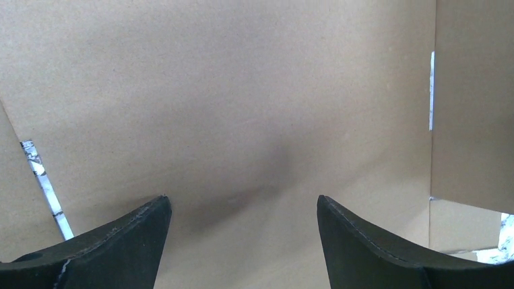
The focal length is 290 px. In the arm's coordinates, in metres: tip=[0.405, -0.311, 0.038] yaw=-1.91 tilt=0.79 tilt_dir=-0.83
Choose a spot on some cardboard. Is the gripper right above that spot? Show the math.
Cardboard: pixel (12, 227)
Going straight down, the gripper lands at: (228, 192)
Error right in the image ≈ -0.100 m
Error up in the image ≈ -0.003 m
Image right, in the arm's axes = (cos(yaw), sin(yaw)) = (cos(-1.91), sin(-1.91)) = (-0.333, -0.943)
Image up, in the arm's axes = (-sin(yaw), cos(yaw)) = (0.943, -0.333)
Move = error right * image right + error up * image up = -0.100 * (-0.333, -0.943) + (-0.003) * (0.943, -0.333) = (0.030, 0.095) m
Target = tip + move = (0.405, -0.311) + (0.030, 0.095) = (0.435, -0.216) m
Length of the move = sqrt(0.030^2 + 0.095^2) = 0.100 m
Lined up (within 0.02 m)? 0.100 >= 0.02, so no
